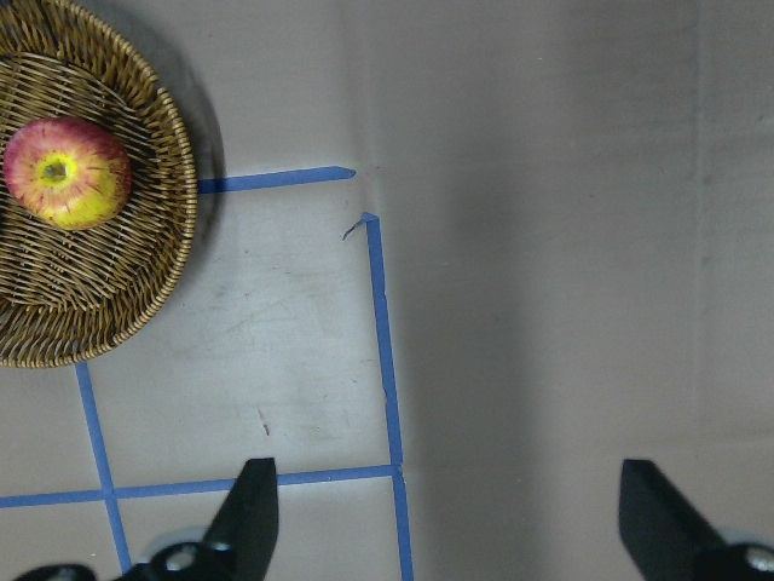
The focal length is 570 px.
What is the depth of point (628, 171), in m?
0.407
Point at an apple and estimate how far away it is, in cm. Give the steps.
Location: (65, 168)
Edges: (43, 219), (91, 123)
Size in pixels = sqrt((91 - 43)**2 + (219 - 123)**2) = 107 px
Real size ~ 6.7 cm
Depth = focal length * real size / size in pixels = 570 * 6.7 / 107 = 35.7 cm
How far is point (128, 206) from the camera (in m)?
0.410
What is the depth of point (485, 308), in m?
0.433
